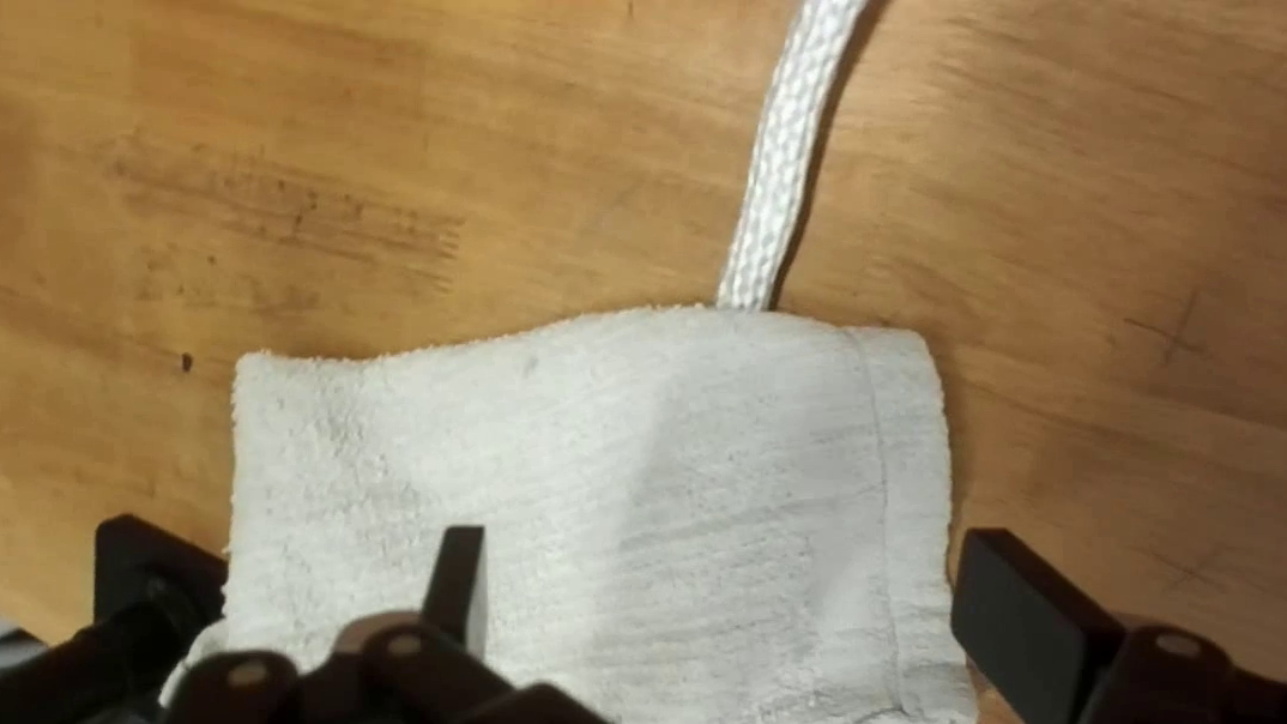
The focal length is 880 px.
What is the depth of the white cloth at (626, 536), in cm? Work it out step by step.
Physical size ≈ 20.3 cm
Endpoints: (229, 559), (951, 518)
Size in the image = √((951 - 229)² + (559 - 518)²) = 723 px
Distance = focal length × physical size / size in the image = 880 × 20.3 / 723 = 24.7 cm
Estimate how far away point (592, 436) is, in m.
0.225
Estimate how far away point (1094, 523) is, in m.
0.198
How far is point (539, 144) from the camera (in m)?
0.234
